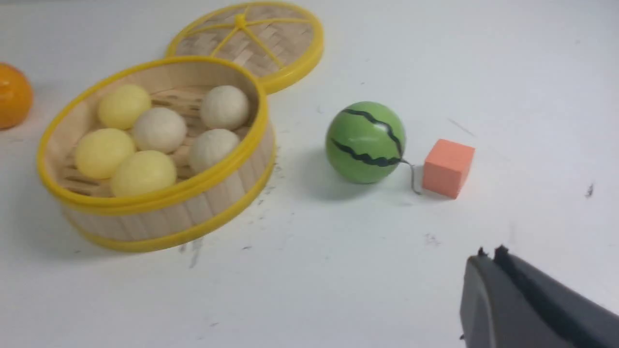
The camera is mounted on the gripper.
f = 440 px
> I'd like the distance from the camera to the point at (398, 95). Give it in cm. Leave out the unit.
51.9
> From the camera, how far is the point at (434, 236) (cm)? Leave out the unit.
37.5
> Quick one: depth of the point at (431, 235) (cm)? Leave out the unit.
37.5
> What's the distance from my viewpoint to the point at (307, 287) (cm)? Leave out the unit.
35.1
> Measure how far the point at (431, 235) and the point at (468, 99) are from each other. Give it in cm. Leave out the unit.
20.2
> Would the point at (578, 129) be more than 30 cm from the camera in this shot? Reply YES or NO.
YES
